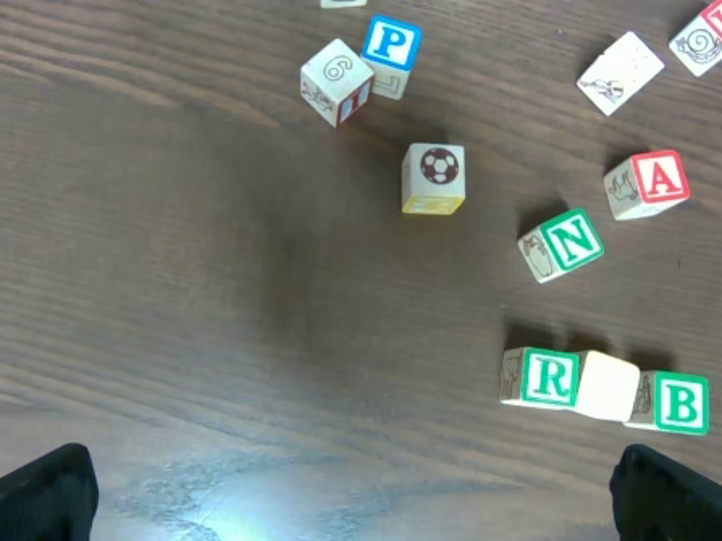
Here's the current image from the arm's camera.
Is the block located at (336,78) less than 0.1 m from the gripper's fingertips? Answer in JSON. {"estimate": false}
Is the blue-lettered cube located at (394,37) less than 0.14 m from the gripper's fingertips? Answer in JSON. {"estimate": false}
